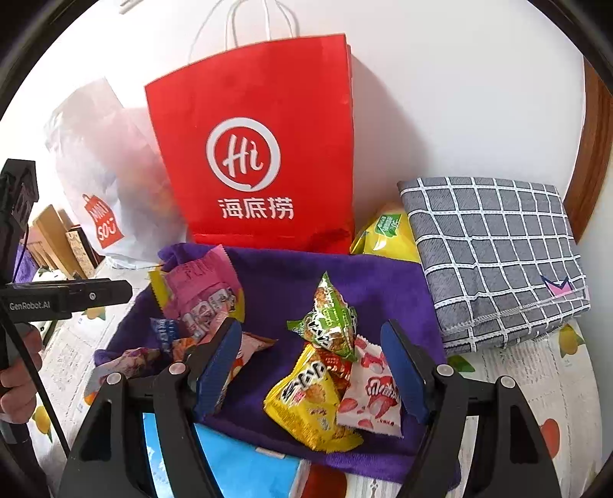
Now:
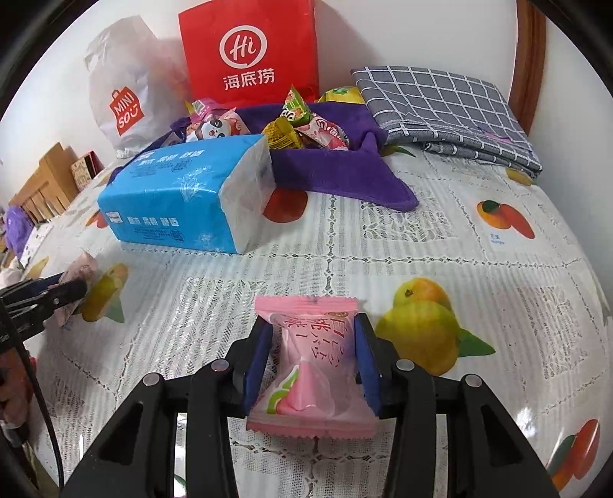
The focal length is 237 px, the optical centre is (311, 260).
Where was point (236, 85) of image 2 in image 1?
[239, 214]
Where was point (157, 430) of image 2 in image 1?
on the gripper
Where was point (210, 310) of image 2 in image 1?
out of view
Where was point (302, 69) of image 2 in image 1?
[336, 203]
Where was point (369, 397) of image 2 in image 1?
on the gripper
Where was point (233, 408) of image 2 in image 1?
on the gripper
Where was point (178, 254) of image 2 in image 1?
out of view
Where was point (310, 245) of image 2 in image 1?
out of view
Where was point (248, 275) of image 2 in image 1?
out of view
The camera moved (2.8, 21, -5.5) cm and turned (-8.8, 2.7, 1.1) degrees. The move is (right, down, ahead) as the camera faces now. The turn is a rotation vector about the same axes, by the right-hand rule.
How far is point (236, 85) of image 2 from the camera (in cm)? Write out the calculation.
In image 1: (239, 214)
Lens distortion: too large to triangulate
Estimated depth: about 31.3 cm
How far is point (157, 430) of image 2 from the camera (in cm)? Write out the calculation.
In image 1: it moves with the camera, so can't triangulate
Estimated depth: about 4.4 cm
